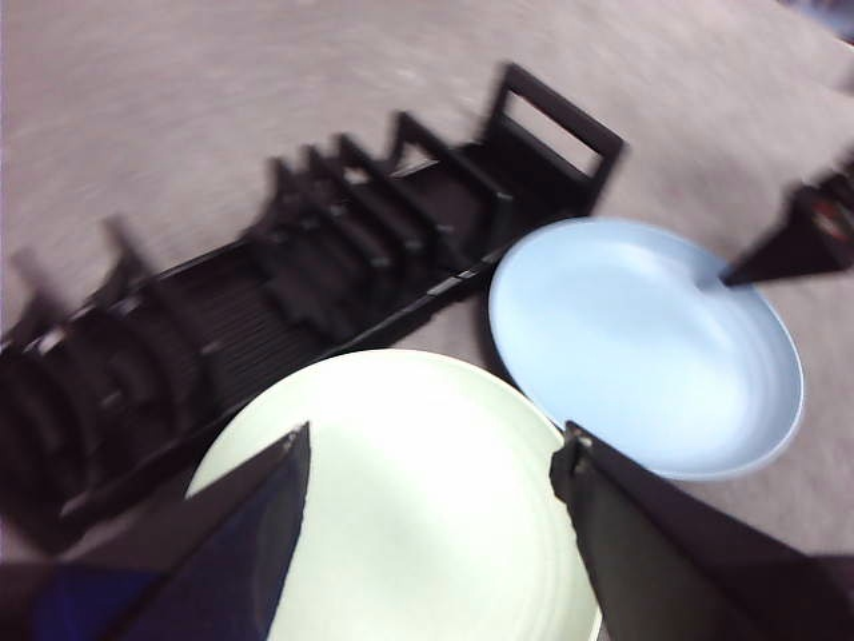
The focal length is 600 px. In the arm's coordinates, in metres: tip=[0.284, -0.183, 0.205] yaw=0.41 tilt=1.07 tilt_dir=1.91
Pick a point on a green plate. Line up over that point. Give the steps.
Green plate: at (399, 513)
Where the gripper would land: below the image
Offset right in the image: about 0.003 m
Offset up in the image: about 0.065 m
Image right, in the arm's axes = (cos(yaw), sin(yaw)) = (cos(0.41), sin(0.41)) = (0.917, 0.399)
Image up, in the arm's axes = (-sin(yaw), cos(yaw)) = (-0.399, 0.917)
Move = offset right * image right + offset up * image up = 0.003 * (0.917, 0.399) + 0.065 * (-0.399, 0.917) = (-0.023, 0.061) m
Target = tip + move = (0.284, -0.183) + (-0.023, 0.061) = (0.261, -0.122) m
Distance to move = sqrt((-0.023)^2 + 0.061^2) = 0.065 m
Lined up to begin with (within 0.02 m)? 0.065 >= 0.02, so no
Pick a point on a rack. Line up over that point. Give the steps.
Rack: at (279, 287)
Where the gripper would land: below the image
Offset right in the image: about -0.079 m
Offset up in the image: about 0.196 m
Image right, in the arm's axes = (cos(yaw), sin(yaw)) = (cos(0.41), sin(0.41)) = (0.917, 0.399)
Image up, in the arm's axes = (-sin(yaw), cos(yaw)) = (-0.399, 0.917)
Move = offset right * image right + offset up * image up = -0.079 * (0.917, 0.399) + 0.196 * (-0.399, 0.917) = (-0.151, 0.148) m
Target = tip + move = (0.284, -0.183) + (-0.151, 0.148) = (0.133, -0.035) m
Distance to move = sqrt((-0.151)^2 + 0.148^2) = 0.211 m
Lined up to begin with (within 0.02 m)? 0.211 >= 0.02, so no
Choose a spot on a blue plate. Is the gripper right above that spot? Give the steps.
Blue plate: at (649, 345)
Where the gripper would land: below the image
Offset right in the image: about 0.168 m
Offset up in the image: about 0.191 m
Image right, in the arm's axes = (cos(yaw), sin(yaw)) = (cos(0.41), sin(0.41)) = (0.917, 0.399)
Image up, in the arm's axes = (-sin(yaw), cos(yaw)) = (-0.399, 0.917)
Move = offset right * image right + offset up * image up = 0.168 * (0.917, 0.399) + 0.191 * (-0.399, 0.917) = (0.078, 0.242) m
Target = tip + move = (0.284, -0.183) + (0.078, 0.242) = (0.362, 0.059) m
Distance to move = sqrt(0.078^2 + 0.242^2) = 0.254 m
Lined up (within 0.02 m)? 0.254 >= 0.02, so no
